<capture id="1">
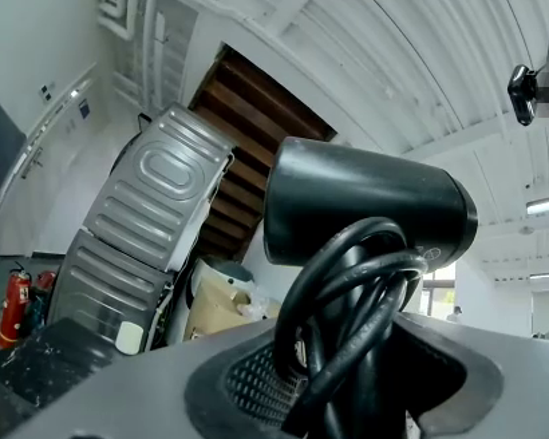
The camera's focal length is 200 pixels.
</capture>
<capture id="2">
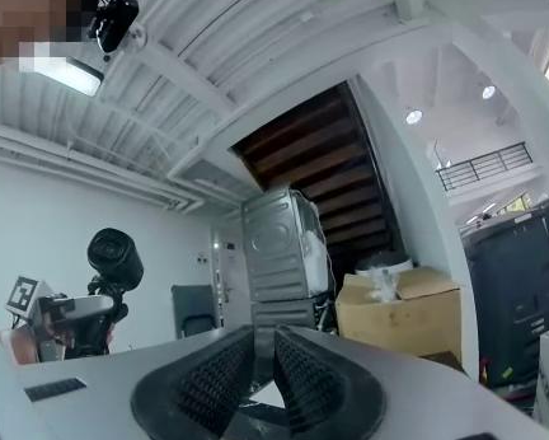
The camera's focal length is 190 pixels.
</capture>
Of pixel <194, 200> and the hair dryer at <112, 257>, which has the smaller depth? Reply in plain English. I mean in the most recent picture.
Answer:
The hair dryer at <112, 257> is nearer.
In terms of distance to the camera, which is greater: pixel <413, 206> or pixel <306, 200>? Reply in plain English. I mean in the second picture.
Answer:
Pixel <306, 200> lies farther out.
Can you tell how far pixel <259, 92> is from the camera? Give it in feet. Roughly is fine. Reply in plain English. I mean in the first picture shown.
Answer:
Roughly 6 ft.
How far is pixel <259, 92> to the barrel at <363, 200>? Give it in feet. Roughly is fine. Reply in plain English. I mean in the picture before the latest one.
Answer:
Straight line: 6 ft.
